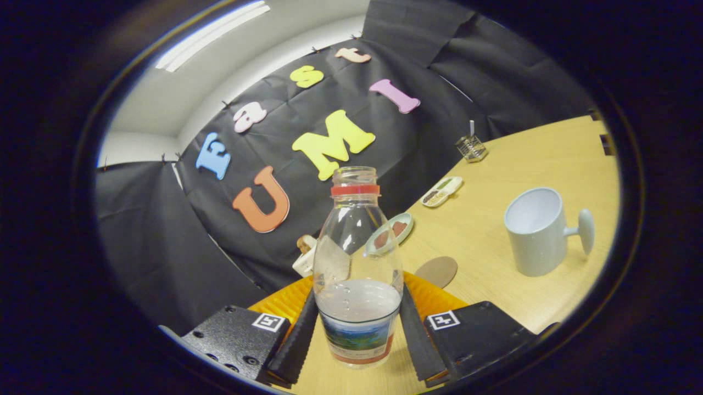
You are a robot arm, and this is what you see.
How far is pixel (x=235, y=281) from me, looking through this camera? 69.3 cm
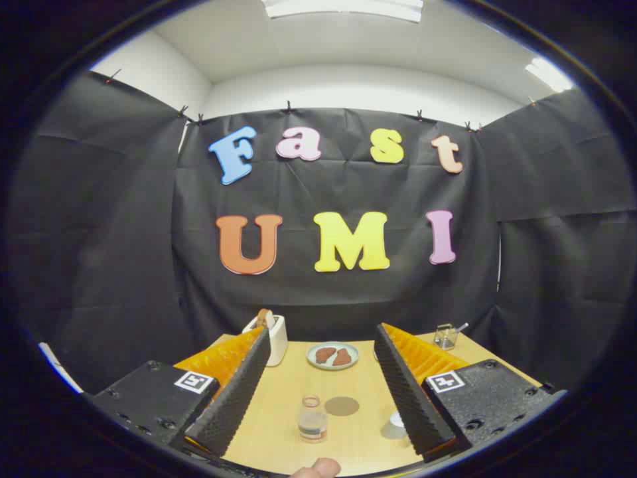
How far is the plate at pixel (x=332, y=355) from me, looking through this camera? 73.2 cm
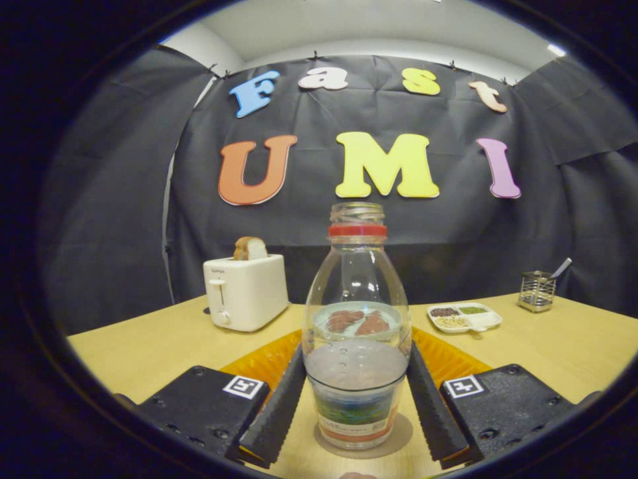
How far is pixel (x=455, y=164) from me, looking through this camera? 64.0 cm
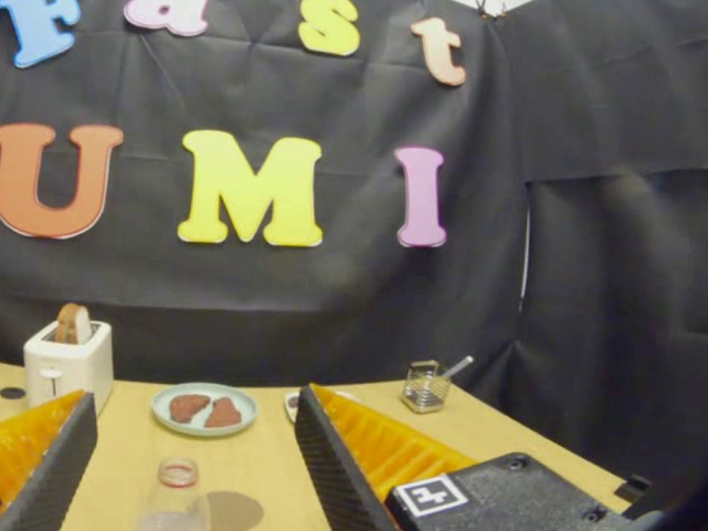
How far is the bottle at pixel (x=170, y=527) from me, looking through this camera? 24.8 cm
